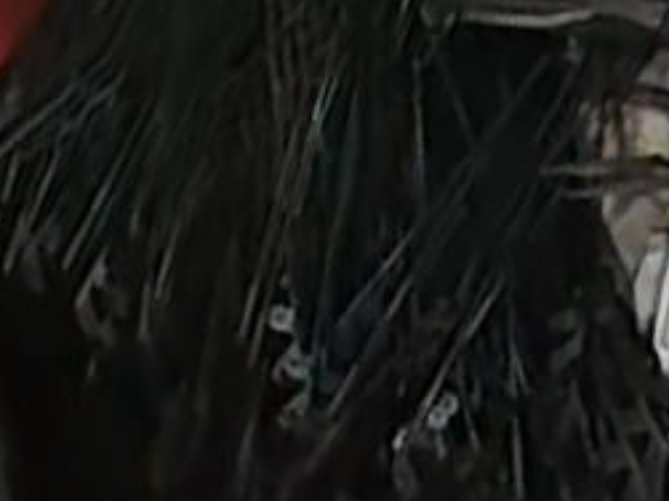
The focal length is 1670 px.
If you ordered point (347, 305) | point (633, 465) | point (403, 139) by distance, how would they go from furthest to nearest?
point (403, 139) > point (347, 305) > point (633, 465)

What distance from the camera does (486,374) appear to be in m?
0.412

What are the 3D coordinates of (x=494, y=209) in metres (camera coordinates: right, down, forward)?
(0.044, -0.011, 0.463)

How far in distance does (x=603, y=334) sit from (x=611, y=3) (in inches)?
5.50

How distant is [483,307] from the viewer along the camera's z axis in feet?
1.417

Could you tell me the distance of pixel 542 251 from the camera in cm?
44.9

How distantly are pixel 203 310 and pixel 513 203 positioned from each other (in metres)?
0.101

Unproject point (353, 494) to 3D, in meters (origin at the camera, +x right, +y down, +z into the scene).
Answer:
(0.004, 0.056, 0.384)

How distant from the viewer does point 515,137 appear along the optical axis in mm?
493

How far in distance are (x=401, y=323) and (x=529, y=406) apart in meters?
0.041

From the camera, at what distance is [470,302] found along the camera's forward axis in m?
0.434

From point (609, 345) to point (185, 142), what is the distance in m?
0.127

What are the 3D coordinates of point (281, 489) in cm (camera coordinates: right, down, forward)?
(-1.2, 5.4, 38.3)

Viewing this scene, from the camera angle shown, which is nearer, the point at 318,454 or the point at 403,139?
the point at 318,454

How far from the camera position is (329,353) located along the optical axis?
1.357ft

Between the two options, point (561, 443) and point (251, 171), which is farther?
point (251, 171)

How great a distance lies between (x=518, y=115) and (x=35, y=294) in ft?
0.564

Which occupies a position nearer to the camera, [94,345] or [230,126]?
[94,345]

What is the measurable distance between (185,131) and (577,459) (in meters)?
0.144

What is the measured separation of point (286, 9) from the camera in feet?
1.651

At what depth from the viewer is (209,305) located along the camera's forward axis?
0.411 meters

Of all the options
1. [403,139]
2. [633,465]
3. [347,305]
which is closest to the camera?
[633,465]

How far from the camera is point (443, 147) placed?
1.590 feet
